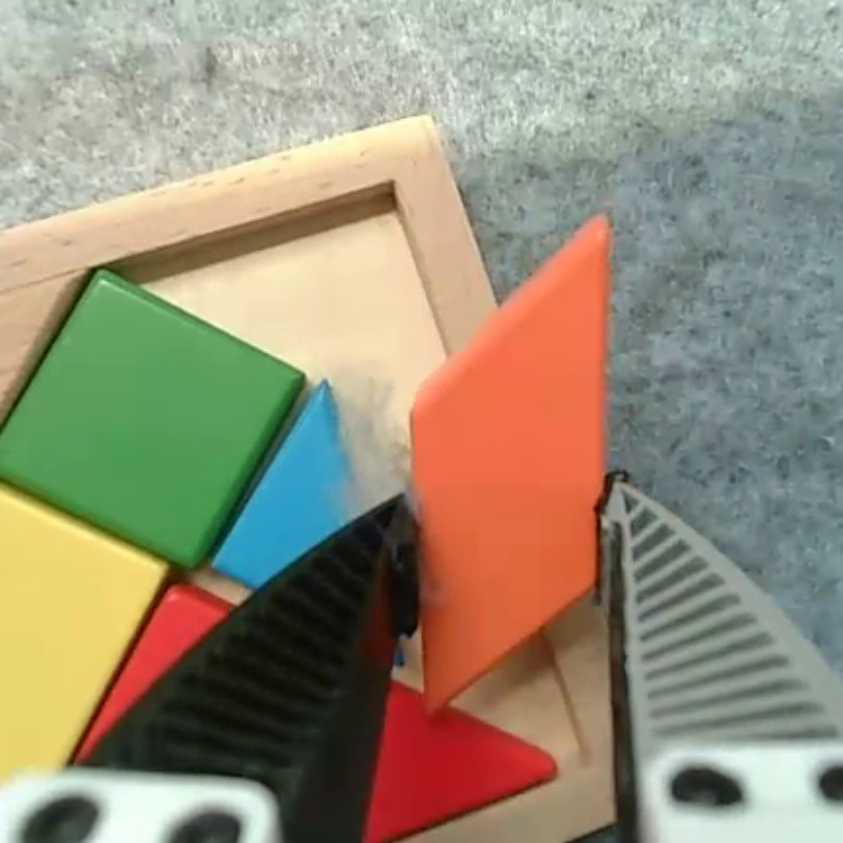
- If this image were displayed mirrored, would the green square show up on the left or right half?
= right
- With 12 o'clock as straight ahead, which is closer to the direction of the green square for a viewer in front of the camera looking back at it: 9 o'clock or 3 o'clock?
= 3 o'clock
